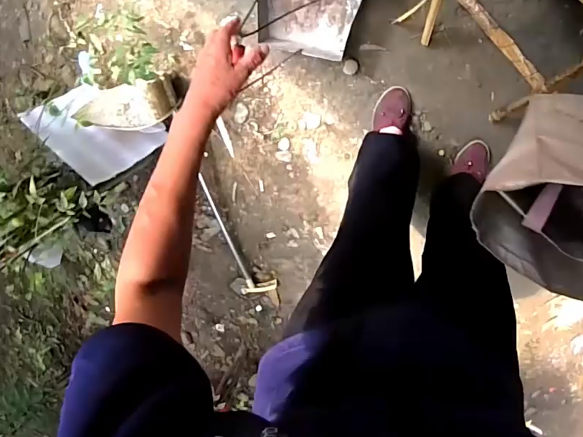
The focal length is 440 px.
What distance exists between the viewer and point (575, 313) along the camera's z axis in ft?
4.907

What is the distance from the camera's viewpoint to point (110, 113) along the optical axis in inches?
42.28

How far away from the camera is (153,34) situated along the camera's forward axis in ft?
3.868

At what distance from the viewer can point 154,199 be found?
16.01 inches

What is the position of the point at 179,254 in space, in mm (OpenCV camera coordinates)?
(-107, 36, 411)

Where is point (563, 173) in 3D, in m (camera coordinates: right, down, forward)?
(0.305, -0.045, 0.429)

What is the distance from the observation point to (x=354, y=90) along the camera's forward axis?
1138mm

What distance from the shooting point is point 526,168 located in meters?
0.453

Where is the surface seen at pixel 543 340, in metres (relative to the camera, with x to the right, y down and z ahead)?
(0.991, 0.528, 1.528)

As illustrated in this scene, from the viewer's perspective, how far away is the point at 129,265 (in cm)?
38.1

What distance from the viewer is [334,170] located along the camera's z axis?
124.6cm

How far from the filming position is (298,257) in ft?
4.600

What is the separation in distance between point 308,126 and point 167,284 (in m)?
0.906

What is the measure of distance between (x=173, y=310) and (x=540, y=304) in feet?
4.924
